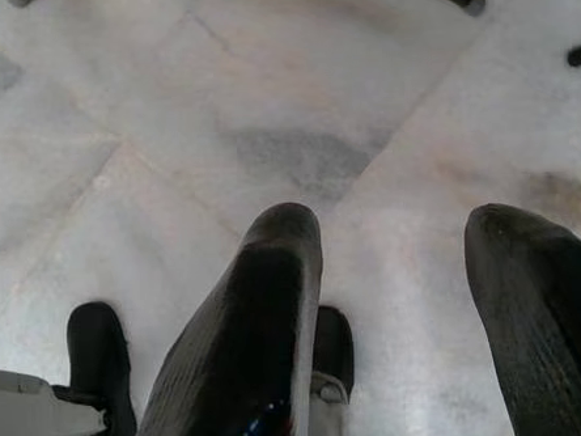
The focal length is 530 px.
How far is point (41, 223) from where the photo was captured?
712 millimetres

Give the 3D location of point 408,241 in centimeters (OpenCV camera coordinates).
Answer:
(14.7, 2.9, 64.6)

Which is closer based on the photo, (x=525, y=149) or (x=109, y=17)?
(x=525, y=149)

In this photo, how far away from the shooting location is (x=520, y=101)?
63.9 centimetres

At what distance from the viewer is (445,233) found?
0.641m

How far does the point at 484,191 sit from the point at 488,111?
0.102m

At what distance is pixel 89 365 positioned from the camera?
63.8cm

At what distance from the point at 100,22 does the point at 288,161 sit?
33.0 centimetres

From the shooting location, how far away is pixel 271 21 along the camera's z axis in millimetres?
688

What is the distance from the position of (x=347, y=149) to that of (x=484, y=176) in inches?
6.86

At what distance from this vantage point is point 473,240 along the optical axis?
10.0cm

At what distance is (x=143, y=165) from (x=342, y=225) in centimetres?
27.2

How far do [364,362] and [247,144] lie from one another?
30.8 centimetres

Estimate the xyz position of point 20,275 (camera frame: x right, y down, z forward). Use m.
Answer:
(-0.352, 0.075, 0.711)

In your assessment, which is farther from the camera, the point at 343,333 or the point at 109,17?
the point at 109,17

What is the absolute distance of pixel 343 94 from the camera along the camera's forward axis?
669 mm

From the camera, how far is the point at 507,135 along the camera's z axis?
63.9 centimetres

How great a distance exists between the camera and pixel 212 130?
0.688 m

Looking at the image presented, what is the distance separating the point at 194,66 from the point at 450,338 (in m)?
0.477

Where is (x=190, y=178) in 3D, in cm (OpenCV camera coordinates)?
(-12.9, -5.1, 68.7)
